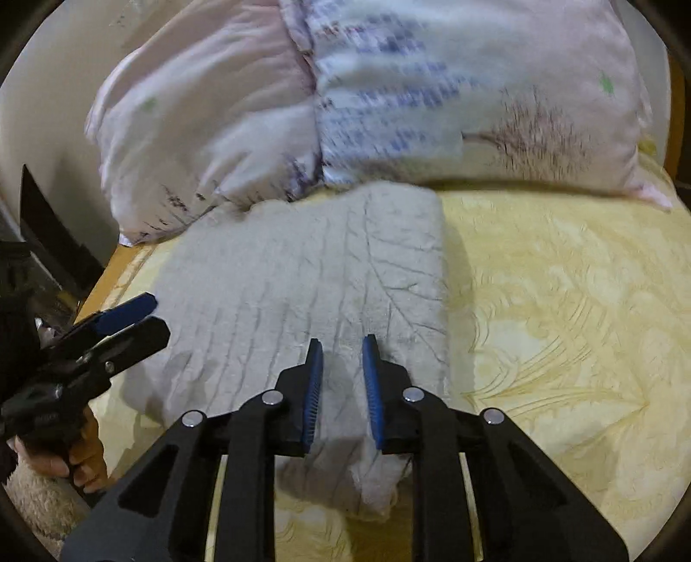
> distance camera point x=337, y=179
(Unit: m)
0.272m
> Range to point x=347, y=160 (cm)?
24.8cm
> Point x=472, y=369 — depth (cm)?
13.7cm
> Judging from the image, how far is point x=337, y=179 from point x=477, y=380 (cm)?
23.4cm
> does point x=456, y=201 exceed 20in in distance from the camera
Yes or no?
No
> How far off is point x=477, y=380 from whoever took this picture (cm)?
13.2cm
